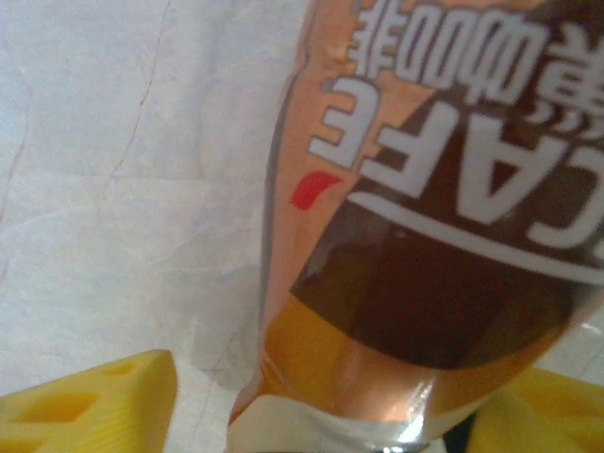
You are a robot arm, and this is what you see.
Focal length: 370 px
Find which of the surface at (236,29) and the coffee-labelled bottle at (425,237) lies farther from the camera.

the surface at (236,29)

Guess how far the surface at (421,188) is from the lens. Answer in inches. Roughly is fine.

2 in

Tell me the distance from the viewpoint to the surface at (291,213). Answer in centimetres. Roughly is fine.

7 cm

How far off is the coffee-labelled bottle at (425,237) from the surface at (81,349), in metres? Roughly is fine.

0.11 m

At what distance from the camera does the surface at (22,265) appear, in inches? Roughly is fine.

5 in

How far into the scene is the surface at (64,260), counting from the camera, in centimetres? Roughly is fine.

11 cm

